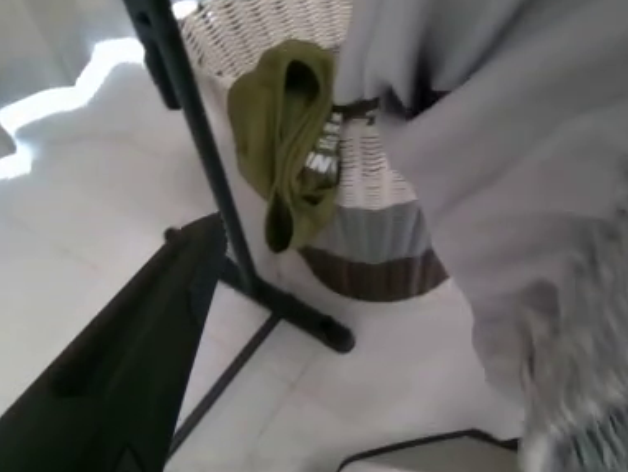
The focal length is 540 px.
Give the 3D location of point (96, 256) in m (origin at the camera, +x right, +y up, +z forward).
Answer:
(-0.409, -0.041, 1.084)

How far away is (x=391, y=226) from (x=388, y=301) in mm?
262

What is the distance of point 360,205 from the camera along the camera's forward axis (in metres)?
0.681

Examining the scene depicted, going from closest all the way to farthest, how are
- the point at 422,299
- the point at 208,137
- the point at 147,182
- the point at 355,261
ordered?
the point at 208,137
the point at 355,261
the point at 422,299
the point at 147,182

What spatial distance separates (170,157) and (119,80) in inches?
10.67

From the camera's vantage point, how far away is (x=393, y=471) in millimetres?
556

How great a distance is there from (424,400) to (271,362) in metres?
0.263

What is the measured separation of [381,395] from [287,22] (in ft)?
1.952

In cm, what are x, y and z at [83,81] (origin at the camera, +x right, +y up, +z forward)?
(-51.2, 34.5, 129.0)

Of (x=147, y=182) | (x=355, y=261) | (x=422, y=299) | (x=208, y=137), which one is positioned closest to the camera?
(x=208, y=137)

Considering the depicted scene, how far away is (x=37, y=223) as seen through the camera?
1.132 m

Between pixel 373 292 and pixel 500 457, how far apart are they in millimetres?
404

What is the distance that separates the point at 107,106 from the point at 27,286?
1.471ft

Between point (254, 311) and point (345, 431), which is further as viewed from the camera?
point (254, 311)

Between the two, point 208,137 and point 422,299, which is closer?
point 208,137

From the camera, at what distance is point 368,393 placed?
2.878ft

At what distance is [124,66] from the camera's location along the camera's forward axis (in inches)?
53.23

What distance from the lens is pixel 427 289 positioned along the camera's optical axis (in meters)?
0.948

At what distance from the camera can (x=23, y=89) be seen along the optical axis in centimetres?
120.7

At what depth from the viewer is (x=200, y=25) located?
73.6 centimetres

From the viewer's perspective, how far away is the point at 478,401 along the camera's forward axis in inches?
33.67

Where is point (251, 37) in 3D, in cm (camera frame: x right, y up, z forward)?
(-8.8, 28.4, 79.5)

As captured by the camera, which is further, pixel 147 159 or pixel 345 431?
pixel 147 159
